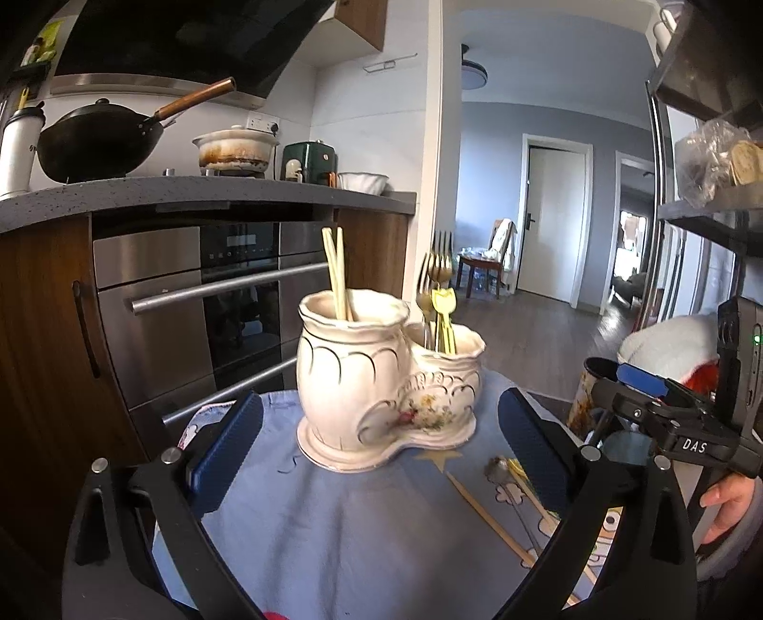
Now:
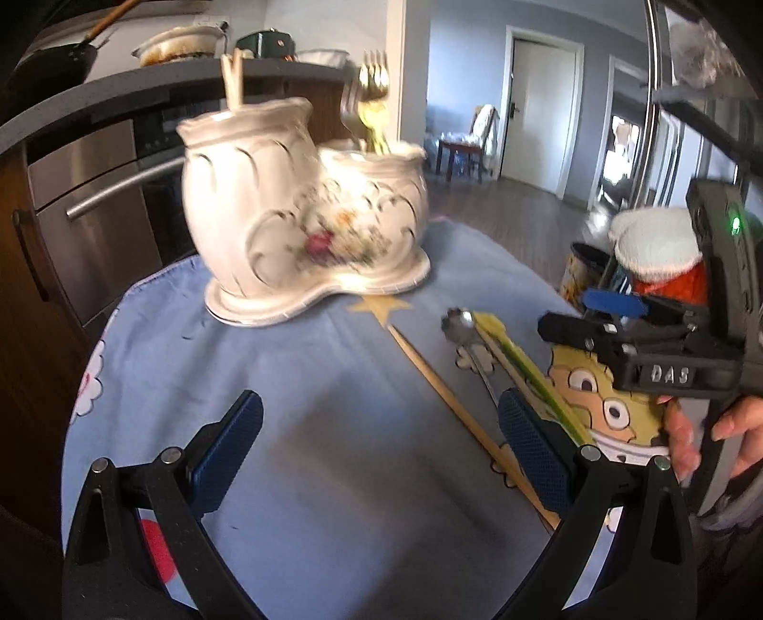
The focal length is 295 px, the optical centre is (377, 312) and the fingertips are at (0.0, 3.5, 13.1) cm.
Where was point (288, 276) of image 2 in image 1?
[379, 438]
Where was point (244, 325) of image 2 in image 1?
[339, 471]
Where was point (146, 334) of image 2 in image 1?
[242, 462]
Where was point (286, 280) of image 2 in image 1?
[376, 440]
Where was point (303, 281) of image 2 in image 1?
[387, 440]
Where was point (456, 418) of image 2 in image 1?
[496, 534]
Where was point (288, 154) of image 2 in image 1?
[396, 357]
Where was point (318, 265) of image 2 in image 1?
[400, 430]
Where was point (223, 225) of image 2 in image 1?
[343, 406]
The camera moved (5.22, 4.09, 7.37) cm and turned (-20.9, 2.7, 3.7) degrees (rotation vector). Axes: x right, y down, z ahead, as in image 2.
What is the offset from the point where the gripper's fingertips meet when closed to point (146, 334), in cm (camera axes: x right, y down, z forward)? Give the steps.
Same point in image 1: (242, 462)
Lens distortion: too large to triangulate
Depth by eye ≈ 18.0 cm
Right of the camera ≈ -18.4 cm
Down from the camera ≈ 1.7 cm
From the fingertips = (right, down, depth) - fingertips = (-18.4, 1.7, 18.0) - (0.0, 3.5, 13.1) = (-18.4, -1.8, 4.9) cm
Would the fingertips close on that exact spot? no
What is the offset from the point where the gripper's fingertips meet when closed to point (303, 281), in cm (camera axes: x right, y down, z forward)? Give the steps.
Same point in image 1: (387, 440)
Lens distortion: small
With the camera's turn undone = (387, 440) rotated by (20.9, -2.7, -3.7) degrees = (377, 325)
Disparity in x = 377 - 303 = 74 px
Pixels from centre = 377 - 377 = 0 px
Depth = (focal length * move right - pixels from centre * move ahead) / disparity = (295 * 5.22 - 0 * 7.37) / 74 = (1539.9 - 0) / 74 = 1539.9 / 74 = 20.8 cm
Right of the camera ≈ -5.4 cm
Down from the camera ≈ -2.3 cm
From the fingertips = (right, down, depth) - fingertips = (-5.4, -2.3, 20.8) - (0.0, 3.5, 13.1) = (-5.4, -5.8, 7.7) cm
Would the fingertips close on that exact spot? no
